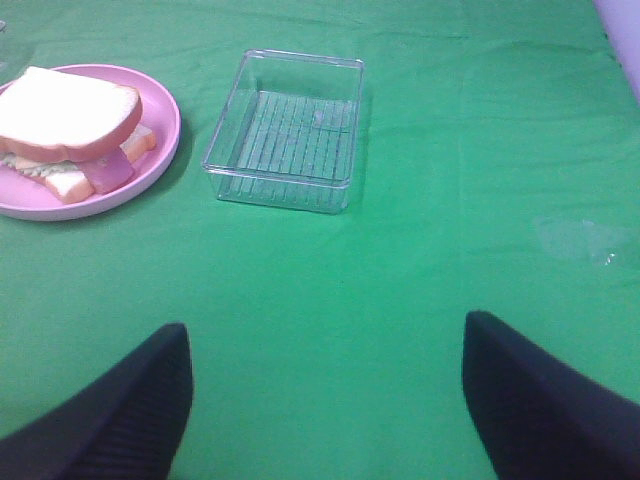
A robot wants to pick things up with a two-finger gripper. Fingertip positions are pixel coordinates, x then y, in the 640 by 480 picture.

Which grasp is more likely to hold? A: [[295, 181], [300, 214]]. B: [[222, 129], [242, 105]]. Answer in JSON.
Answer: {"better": "A", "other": "too_narrow"}

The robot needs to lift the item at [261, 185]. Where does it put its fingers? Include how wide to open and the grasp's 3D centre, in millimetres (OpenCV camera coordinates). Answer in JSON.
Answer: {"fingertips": [[208, 123], [252, 121]], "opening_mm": 46, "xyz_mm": [-94, -104, 526]}

